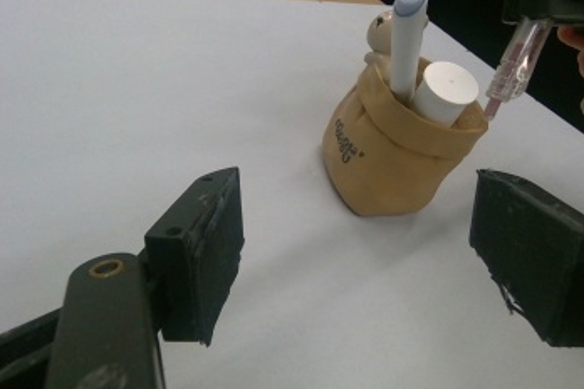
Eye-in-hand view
Reading the photo row by row from the top, which of the white cylinder at column 445, row 89 or the tan pouch at column 393, row 155 would you reach first? -> The white cylinder.
For the white cylinder at column 445, row 89 to come early in a sideways sweep across the picture, which side should the sweep start on, right or left? -> Right.
